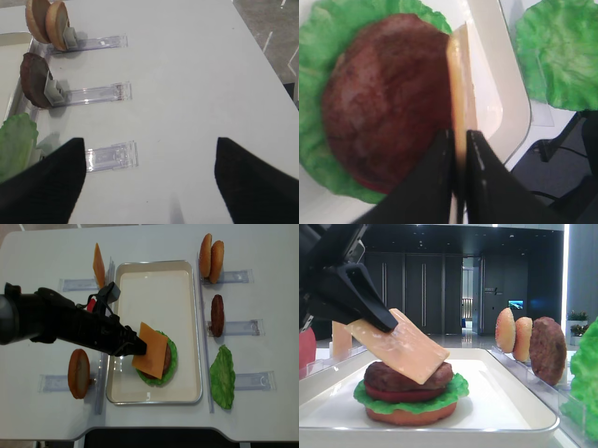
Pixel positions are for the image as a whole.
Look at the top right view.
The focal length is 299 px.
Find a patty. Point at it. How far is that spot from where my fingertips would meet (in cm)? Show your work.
Where the fingertips would meet: at (460, 142), depth ≈ 12.1 cm
Patty: at (383, 98), depth ≈ 14.3 cm
Ahead = object depth − fingertip depth = 14.3 − 12.1 = 2.2 cm
Right of the fingertips ≈ -3.6 cm
Down from the fingertips ≈ -1.6 cm
Distance = √(ahead² + right² + down²) = √(2.2² + (-3.6)² + (-1.6)²) = 4.5 cm
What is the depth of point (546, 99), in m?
0.305
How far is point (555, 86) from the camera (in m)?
0.299
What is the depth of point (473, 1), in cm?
24.6
